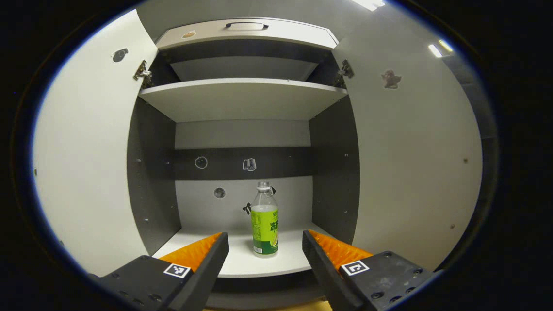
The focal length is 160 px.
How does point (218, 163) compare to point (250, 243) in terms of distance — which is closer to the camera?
point (250, 243)

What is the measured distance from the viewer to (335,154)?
42.2 centimetres

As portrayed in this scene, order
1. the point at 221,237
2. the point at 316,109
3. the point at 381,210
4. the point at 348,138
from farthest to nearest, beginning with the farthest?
the point at 316,109
the point at 348,138
the point at 381,210
the point at 221,237

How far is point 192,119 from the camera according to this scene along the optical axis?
0.465 m

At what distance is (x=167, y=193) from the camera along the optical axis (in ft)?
1.273

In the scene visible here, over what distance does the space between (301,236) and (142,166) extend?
51.2 centimetres

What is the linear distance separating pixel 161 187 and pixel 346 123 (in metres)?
0.550

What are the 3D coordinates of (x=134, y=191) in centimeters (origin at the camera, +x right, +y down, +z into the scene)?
(-29.8, 8.6, 21.7)

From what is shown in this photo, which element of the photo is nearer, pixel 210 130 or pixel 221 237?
pixel 221 237

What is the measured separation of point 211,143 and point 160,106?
23.7 centimetres

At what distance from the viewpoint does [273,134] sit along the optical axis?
566mm

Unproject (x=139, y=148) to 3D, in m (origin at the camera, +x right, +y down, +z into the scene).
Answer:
(-0.310, -0.023, 0.253)

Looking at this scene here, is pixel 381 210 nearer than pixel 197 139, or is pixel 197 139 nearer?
pixel 381 210

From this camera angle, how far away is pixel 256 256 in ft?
1.053

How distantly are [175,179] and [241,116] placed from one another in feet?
1.137

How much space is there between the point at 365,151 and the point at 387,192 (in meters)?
0.108

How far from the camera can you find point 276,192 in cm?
54.2

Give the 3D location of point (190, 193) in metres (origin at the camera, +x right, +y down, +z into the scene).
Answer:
(-0.300, 0.153, 0.472)

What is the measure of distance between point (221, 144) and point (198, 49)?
0.368 metres

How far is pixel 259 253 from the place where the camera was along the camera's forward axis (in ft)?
1.026

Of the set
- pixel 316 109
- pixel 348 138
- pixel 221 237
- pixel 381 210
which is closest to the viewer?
pixel 221 237

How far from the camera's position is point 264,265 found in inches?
11.00

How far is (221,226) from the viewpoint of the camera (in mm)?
488
